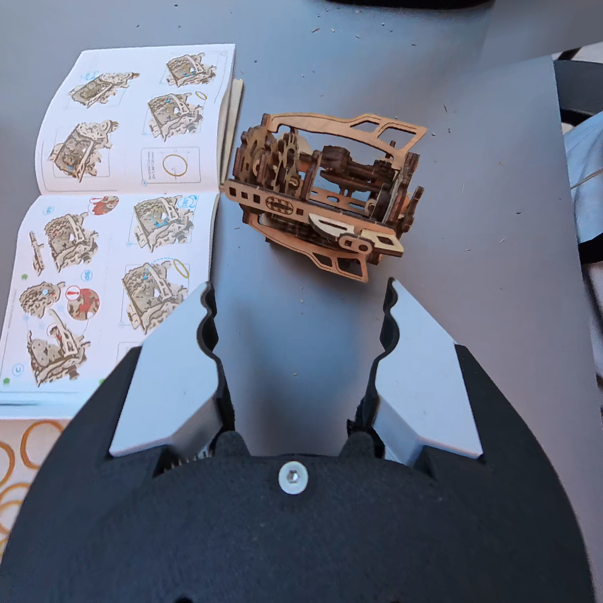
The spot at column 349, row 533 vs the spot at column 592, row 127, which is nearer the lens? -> The spot at column 349, row 533 is in front.
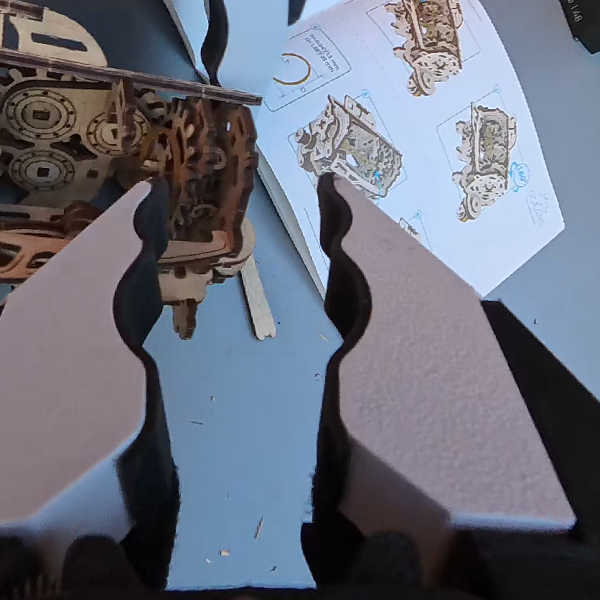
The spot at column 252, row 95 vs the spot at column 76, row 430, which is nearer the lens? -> The spot at column 76, row 430 is in front.
